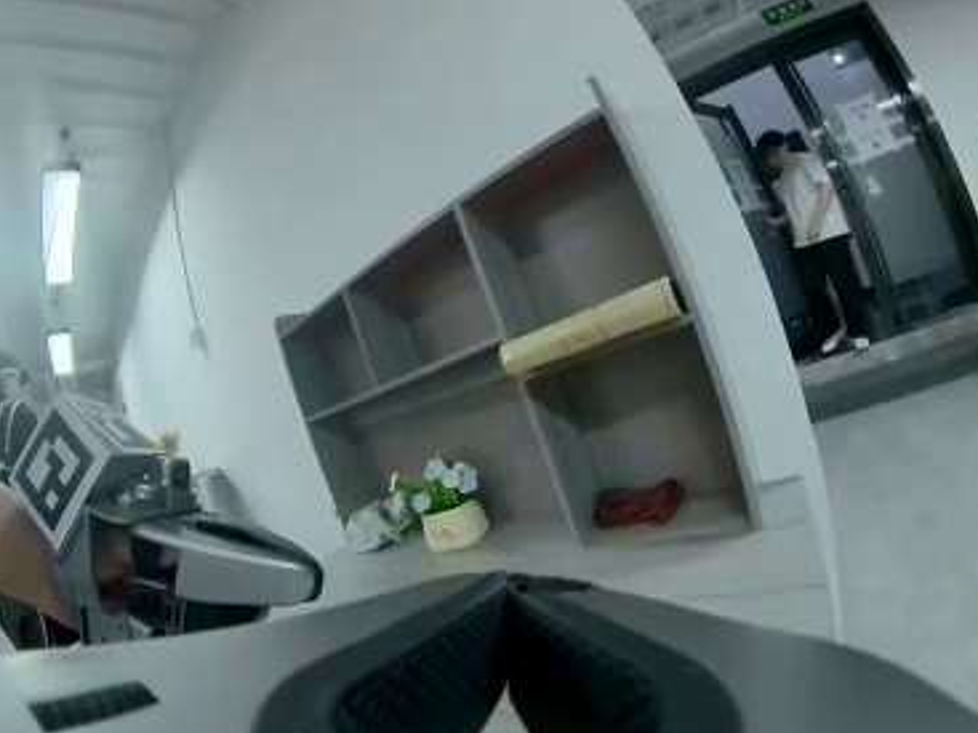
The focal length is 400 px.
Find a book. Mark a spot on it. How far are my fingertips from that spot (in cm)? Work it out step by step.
Where the fingertips would meet: pixel (481, 557), depth: about 10.7 cm
Book: pixel (595, 326), depth: about 45.1 cm
Forward = object depth - fingertip depth = 45.1 - 10.7 = 34.4 cm
Right of the fingertips: about 10.9 cm
Down from the fingertips: about -10.2 cm
Total distance = sqrt(forward^2 + right^2 + down^2) = sqrt(34.4^2 + 10.9^2 + (-10.2)^2) = 37.5 cm
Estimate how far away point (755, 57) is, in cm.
220.1
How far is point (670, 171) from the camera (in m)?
0.527
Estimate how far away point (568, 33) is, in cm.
55.2
